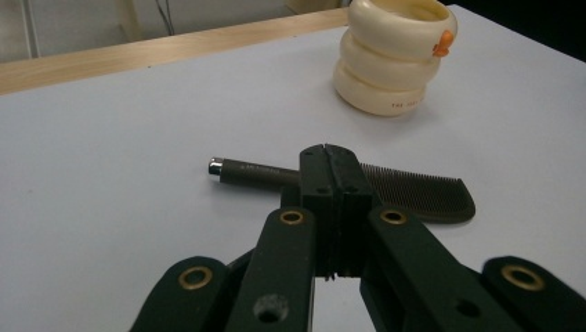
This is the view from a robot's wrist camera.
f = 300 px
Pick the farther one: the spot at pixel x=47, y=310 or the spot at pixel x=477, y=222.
the spot at pixel x=477, y=222

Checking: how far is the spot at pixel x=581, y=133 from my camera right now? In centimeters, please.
33.9 cm

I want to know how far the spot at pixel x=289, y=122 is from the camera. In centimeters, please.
29.6 cm

